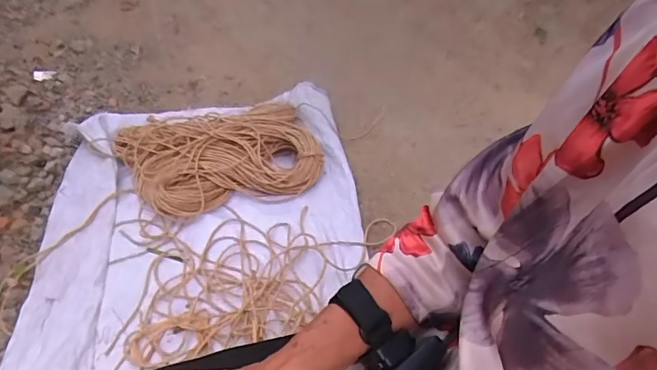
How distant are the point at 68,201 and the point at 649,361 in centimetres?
119.2

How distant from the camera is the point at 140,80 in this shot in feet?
5.144

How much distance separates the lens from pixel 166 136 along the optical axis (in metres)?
1.224

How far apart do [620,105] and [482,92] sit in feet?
4.165

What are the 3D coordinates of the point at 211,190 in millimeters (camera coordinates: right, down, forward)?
(-291, 14, 1155)

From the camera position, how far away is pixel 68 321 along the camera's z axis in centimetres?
90.3

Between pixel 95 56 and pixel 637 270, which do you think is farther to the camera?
pixel 95 56

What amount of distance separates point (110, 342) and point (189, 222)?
30.4cm

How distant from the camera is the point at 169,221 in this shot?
3.571 feet

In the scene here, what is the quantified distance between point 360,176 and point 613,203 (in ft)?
3.274

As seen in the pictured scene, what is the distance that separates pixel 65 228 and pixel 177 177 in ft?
0.944

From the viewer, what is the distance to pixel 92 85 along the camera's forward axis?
59.96 inches

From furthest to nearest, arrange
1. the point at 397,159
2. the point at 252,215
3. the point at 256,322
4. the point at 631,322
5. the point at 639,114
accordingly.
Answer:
the point at 397,159 → the point at 252,215 → the point at 256,322 → the point at 639,114 → the point at 631,322

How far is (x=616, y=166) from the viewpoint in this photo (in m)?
0.251

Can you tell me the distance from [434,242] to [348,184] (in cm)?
79.8

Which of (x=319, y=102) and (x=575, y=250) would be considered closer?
(x=575, y=250)

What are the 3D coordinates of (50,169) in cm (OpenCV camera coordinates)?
(-73.5, -4.0, 122.9)

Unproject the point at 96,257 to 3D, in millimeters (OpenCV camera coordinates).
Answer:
(-517, 161, 1036)

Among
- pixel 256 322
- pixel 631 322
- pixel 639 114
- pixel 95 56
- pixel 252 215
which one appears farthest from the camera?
pixel 95 56

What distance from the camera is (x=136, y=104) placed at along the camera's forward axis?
4.869 feet

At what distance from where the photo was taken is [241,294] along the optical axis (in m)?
0.982

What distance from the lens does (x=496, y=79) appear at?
4.835ft

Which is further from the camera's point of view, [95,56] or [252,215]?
[95,56]
